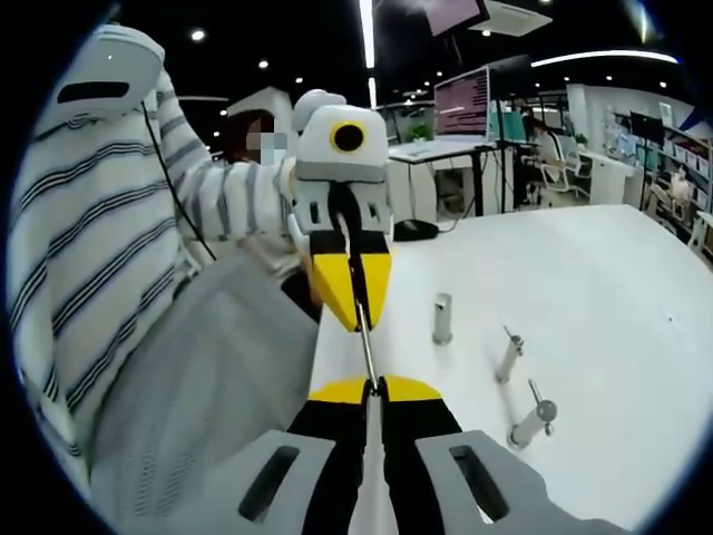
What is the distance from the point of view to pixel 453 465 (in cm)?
4.2

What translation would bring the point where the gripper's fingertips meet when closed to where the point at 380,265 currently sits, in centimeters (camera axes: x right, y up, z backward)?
(0.4, 6.6, -2.2)

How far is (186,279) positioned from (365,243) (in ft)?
0.714

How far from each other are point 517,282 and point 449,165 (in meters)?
1.726

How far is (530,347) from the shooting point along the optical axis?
0.223 meters

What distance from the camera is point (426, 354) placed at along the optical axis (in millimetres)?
259

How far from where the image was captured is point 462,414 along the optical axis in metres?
0.186

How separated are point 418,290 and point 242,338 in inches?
10.20

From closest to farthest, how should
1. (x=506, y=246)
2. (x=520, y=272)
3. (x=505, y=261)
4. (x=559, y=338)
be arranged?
(x=559, y=338)
(x=520, y=272)
(x=505, y=261)
(x=506, y=246)

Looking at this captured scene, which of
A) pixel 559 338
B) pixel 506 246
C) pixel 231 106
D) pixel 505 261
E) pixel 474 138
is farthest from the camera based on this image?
pixel 231 106

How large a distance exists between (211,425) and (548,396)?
33.9 cm

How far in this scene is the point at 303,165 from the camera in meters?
0.171

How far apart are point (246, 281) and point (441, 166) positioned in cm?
185.2

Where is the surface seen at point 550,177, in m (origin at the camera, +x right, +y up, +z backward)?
(1.717, 0.889, -1.590)

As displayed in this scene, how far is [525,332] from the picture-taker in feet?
0.798

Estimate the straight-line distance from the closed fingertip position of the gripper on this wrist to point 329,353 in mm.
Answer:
176

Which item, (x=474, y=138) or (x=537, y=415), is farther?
(x=474, y=138)

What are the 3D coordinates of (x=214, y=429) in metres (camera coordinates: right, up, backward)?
(-0.149, -0.152, -0.154)

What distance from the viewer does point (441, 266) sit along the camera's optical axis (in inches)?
15.81

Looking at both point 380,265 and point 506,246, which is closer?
point 380,265

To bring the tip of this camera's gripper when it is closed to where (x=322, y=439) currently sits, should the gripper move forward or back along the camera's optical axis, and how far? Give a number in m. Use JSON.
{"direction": "back", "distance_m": 0.069}

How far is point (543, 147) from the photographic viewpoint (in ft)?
4.778

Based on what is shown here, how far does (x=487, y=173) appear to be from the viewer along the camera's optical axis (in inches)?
67.13

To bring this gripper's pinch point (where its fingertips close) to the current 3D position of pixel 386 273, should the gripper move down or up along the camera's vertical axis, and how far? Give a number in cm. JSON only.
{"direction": "up", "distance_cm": 6.1}

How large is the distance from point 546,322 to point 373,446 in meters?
0.259

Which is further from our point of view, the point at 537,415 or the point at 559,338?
the point at 559,338

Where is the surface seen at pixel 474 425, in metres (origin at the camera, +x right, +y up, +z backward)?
(0.100, -0.144, -0.172)
